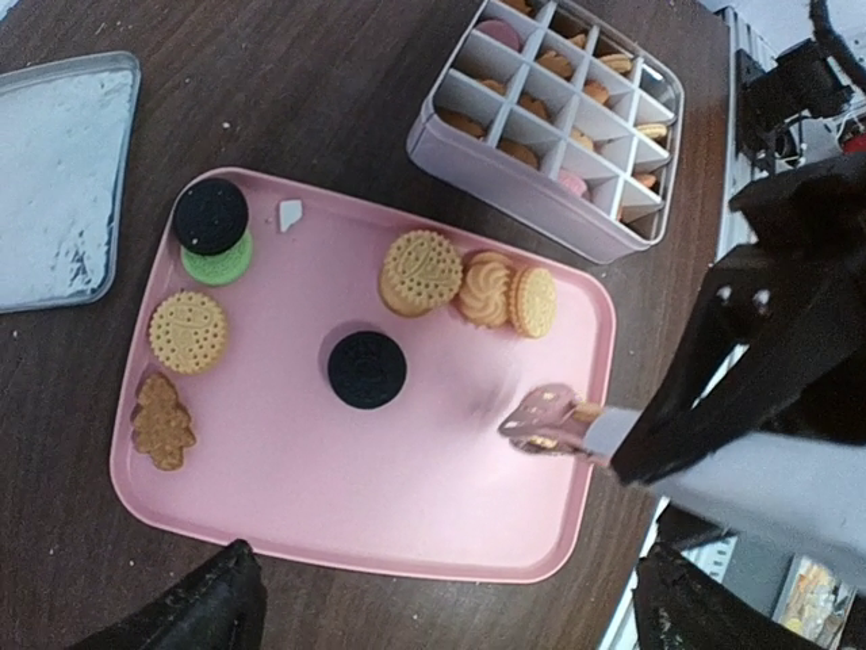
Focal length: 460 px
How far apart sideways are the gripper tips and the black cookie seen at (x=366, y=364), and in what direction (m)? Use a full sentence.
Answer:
The side-to-side move that centers the gripper on the black cookie seen at (x=366, y=364) is 0.048 meters to the left.
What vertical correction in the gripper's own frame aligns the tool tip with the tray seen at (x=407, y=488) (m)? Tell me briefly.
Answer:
Move the gripper 0.109 meters down.
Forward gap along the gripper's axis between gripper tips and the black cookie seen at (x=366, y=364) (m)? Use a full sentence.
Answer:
Only counting the approach direction, the black cookie seen at (x=366, y=364) is forward of the fingertip plane by 0.168 meters.
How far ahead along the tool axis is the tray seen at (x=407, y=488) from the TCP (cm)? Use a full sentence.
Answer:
The approach-axis offset between the TCP and the tray seen at (x=407, y=488) is 14.6 centimeters.
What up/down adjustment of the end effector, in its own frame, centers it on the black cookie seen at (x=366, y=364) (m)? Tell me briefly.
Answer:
Move the gripper 0.034 meters down.
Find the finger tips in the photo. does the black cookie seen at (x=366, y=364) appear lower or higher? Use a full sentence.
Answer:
In the photo, the black cookie seen at (x=366, y=364) appears higher than the finger tips.
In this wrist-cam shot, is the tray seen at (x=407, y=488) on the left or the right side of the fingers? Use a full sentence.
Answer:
For alignment with the tray seen at (x=407, y=488), the direction of travel is left.
